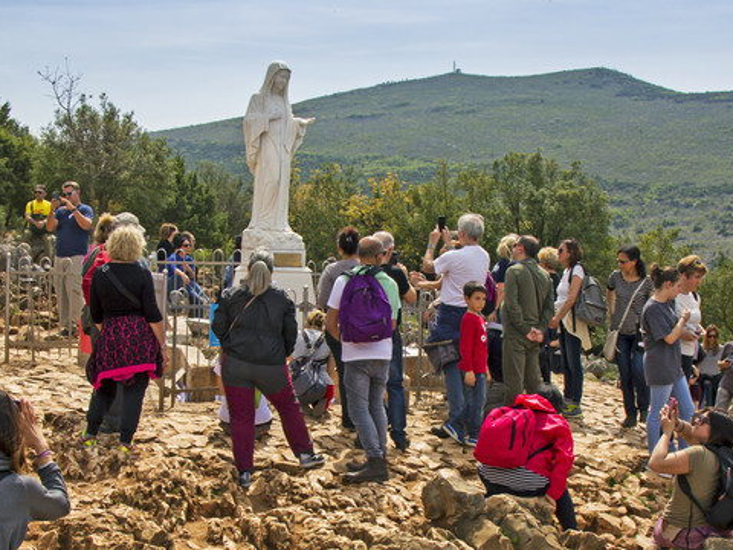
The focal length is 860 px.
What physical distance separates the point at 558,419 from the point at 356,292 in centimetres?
167

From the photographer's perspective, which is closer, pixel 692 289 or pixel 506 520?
pixel 506 520

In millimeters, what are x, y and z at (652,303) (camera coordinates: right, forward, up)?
(2378, 6961, -235)

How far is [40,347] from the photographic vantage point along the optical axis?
32.6ft

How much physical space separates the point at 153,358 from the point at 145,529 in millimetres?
1353

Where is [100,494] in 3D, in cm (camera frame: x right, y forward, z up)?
(-170, 572, -141)

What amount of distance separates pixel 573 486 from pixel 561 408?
625 millimetres

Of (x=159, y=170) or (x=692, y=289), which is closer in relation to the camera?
(x=692, y=289)

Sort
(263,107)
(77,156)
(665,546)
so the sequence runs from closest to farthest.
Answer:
(665,546) → (263,107) → (77,156)

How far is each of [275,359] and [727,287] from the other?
3485cm

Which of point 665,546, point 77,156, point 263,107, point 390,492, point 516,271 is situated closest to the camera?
point 665,546

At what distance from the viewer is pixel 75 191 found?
10298mm

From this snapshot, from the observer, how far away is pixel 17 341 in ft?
32.3

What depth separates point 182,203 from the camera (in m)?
46.4

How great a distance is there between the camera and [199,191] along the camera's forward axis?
4853cm

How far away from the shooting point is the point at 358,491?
19.5 ft

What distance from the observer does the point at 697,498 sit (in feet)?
16.1

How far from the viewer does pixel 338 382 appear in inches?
319

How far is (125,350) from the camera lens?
607 cm

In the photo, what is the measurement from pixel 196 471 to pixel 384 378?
145 cm

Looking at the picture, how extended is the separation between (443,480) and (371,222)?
151 feet

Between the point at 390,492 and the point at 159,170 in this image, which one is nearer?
the point at 390,492

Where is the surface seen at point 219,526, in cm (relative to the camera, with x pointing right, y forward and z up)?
(-91, 545, -156)
